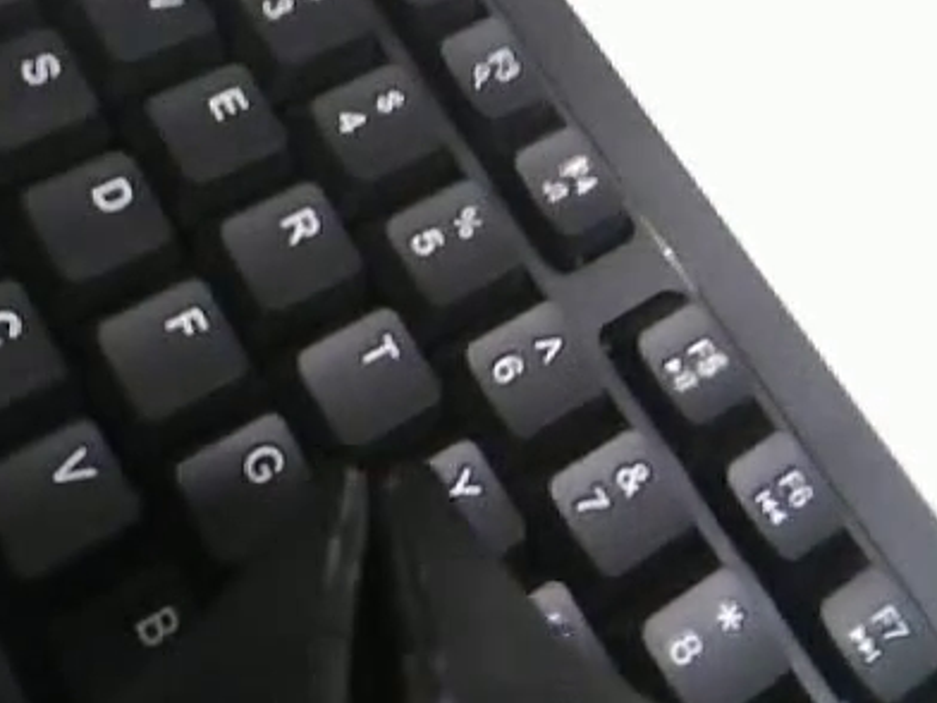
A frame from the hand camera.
### Vertical misalignment, gripper frame, to the keyboard near 111,144: how much and which way? Reply in plain English.
In end-effector coordinates, the vertical delta from the gripper's pointing axis to the keyboard near 111,144 is 0.038m up.

### What's the left-right separation from the fingertips to the keyboard near 111,144? Reply in plain English.
The lateral move that lines the hand up with the keyboard near 111,144 is 0.031m to the left.

